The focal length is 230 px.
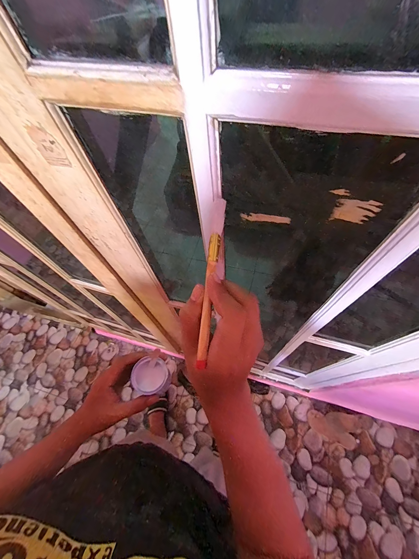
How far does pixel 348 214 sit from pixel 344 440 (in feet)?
4.534

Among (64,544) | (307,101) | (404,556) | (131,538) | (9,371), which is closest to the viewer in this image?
(307,101)

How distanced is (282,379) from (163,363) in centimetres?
99.5

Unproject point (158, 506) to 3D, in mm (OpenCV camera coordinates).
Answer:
(-79, 354, 355)

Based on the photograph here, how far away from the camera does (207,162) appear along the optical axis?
0.210 m

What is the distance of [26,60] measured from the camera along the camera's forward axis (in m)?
0.182

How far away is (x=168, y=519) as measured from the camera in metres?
0.342

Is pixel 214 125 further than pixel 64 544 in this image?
No

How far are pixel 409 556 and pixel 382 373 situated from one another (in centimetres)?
103.6

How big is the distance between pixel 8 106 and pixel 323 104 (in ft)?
0.922

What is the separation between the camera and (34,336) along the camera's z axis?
5.361 feet

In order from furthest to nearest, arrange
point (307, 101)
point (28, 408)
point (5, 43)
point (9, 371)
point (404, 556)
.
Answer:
point (9, 371) > point (28, 408) > point (404, 556) > point (5, 43) > point (307, 101)

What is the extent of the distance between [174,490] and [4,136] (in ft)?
1.795

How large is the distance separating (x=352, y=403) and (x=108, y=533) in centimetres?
119.2

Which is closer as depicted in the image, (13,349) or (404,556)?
(404,556)

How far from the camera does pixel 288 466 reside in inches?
43.85

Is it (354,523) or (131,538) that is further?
(354,523)

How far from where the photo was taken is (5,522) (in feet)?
0.707

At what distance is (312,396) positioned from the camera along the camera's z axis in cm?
115.5

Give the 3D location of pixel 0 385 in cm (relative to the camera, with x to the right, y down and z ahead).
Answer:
(-136.7, 69.4, 149.0)

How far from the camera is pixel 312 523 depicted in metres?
1.013

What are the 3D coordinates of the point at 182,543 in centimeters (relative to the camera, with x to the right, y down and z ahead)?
(-3.7, 36.8, 31.8)

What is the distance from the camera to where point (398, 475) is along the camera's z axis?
1084 millimetres
